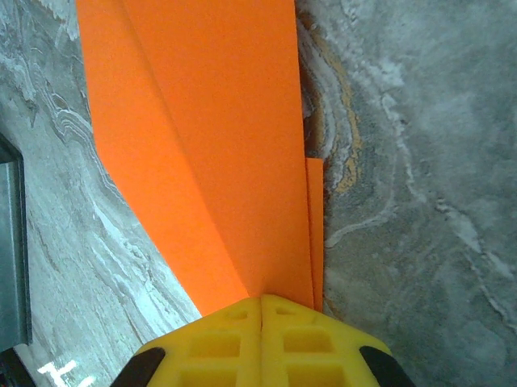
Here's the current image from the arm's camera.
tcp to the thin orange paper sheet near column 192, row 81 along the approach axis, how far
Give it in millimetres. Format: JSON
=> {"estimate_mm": 27}
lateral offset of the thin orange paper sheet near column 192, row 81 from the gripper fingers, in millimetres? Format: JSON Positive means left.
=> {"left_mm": 20}
